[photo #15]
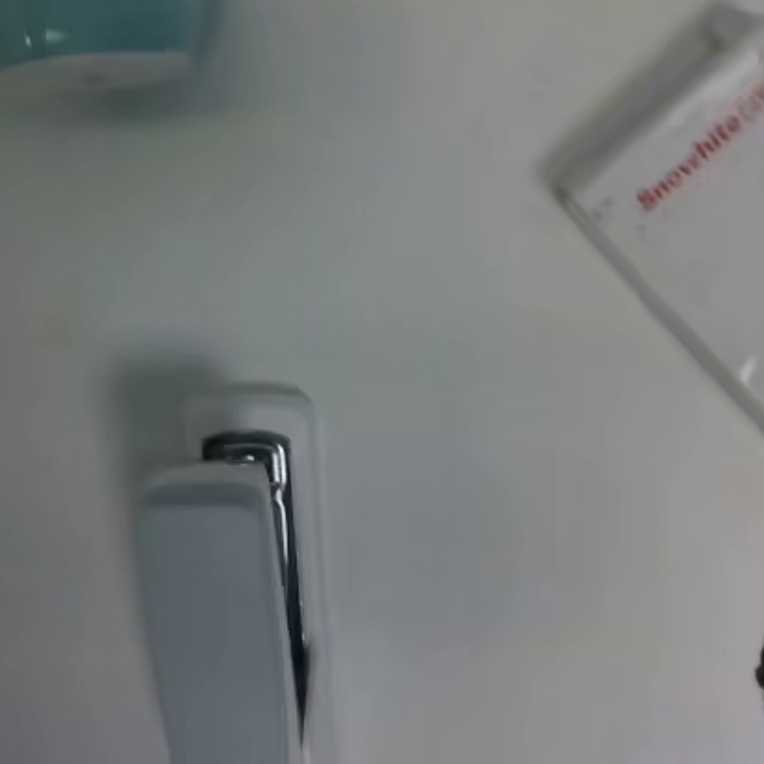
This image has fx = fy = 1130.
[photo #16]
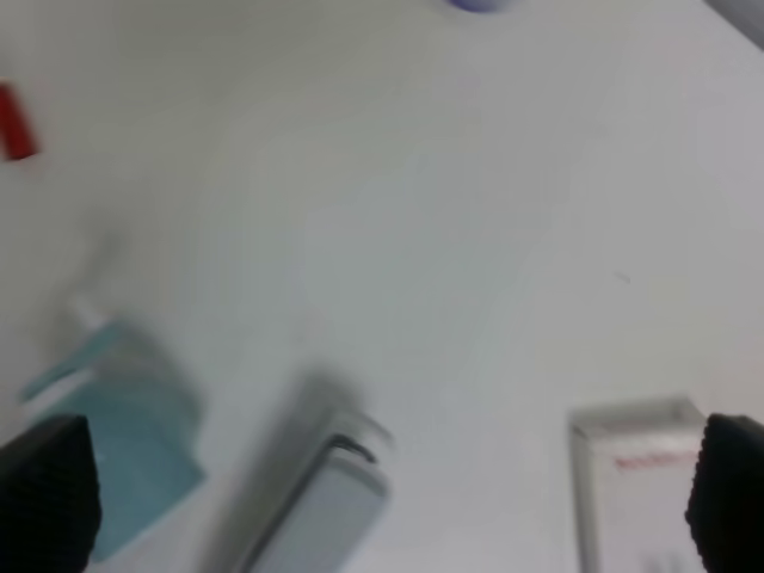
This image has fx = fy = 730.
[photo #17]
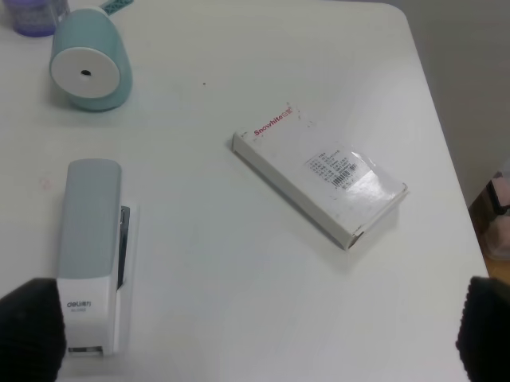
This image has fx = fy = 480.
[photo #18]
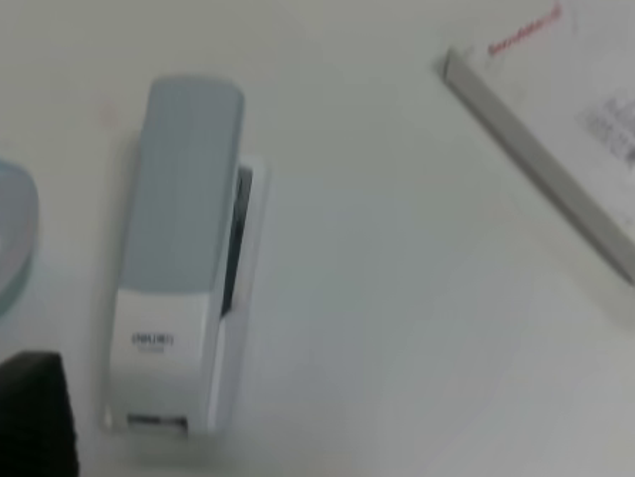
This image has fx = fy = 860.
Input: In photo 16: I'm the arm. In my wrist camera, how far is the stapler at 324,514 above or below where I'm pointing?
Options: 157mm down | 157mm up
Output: 157mm down
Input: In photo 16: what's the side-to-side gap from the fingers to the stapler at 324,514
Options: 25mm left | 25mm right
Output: 25mm left
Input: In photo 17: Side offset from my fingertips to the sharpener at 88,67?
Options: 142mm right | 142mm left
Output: 142mm left
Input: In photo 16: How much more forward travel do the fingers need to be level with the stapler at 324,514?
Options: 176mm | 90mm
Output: 176mm
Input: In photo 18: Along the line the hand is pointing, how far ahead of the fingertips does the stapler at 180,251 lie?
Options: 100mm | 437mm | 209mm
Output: 209mm
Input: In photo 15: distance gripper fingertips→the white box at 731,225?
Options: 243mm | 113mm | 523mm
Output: 243mm
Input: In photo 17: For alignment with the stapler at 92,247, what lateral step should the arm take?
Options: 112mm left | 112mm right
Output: 112mm left
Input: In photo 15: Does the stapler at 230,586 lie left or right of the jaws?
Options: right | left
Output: left
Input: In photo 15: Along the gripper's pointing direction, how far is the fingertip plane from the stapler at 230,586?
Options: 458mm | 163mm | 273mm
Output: 163mm
